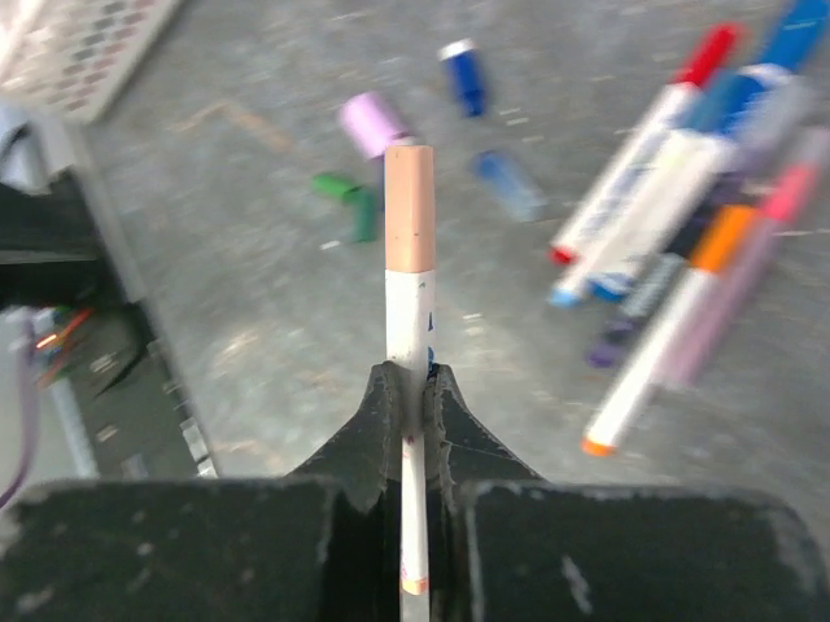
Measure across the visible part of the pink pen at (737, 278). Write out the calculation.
True span ≈ 12.2 cm
Opposite edges: (670, 388), (829, 128)
Apparent span = √((829 − 670)² + (388 − 128)²) = 305 px
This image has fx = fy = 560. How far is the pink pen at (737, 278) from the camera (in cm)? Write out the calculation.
Depth = focal length × true span / apparent span = 560 × 12.2 / 305 = 22.4 cm
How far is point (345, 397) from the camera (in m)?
0.329
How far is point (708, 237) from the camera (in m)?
0.235
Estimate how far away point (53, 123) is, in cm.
50.6
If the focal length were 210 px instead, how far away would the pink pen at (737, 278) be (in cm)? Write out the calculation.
Depth = focal length × true span / apparent span = 210 × 12.2 / 305 = 8.4 cm
